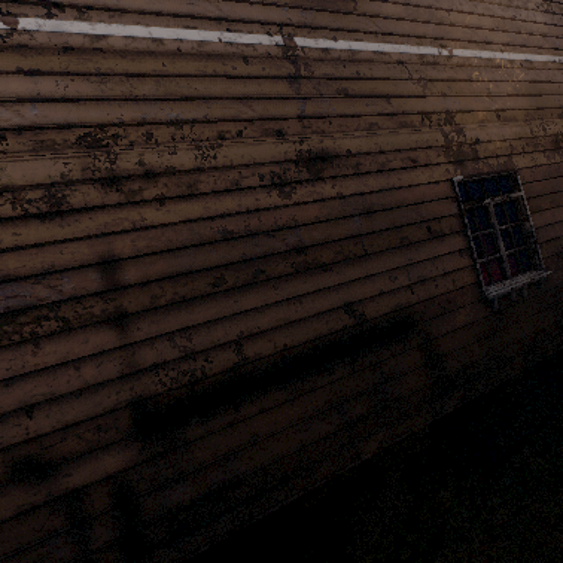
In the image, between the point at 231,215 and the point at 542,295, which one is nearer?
the point at 231,215

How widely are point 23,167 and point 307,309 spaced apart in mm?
2639

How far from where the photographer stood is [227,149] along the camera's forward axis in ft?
13.8

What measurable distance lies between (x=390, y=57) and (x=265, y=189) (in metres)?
2.58

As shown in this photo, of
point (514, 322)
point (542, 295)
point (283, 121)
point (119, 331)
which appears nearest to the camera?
point (119, 331)

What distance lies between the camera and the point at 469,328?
571 centimetres

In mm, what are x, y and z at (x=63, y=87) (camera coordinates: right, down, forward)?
(-1686, -1506, 3503)

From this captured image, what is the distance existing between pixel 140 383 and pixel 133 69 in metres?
2.55

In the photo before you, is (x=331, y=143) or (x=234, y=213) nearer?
(x=234, y=213)

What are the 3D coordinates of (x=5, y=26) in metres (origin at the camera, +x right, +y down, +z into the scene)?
(-2.05, -1.90, 3.31)

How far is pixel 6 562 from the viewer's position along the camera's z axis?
10.1ft

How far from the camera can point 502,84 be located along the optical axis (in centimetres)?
673

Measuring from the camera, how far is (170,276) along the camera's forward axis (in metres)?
3.82

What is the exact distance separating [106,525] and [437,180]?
15.7 feet

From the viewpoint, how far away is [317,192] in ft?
15.5

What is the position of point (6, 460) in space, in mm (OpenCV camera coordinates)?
(-1785, 1147, 3126)

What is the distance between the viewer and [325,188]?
4.78 metres

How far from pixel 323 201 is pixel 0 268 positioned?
291 centimetres

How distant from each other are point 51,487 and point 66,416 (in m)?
0.45

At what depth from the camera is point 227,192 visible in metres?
4.18

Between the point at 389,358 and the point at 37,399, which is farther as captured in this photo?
the point at 389,358

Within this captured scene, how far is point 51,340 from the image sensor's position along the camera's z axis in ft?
10.9

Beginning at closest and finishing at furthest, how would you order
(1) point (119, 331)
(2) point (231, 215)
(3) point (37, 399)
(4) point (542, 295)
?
1. (3) point (37, 399)
2. (1) point (119, 331)
3. (2) point (231, 215)
4. (4) point (542, 295)
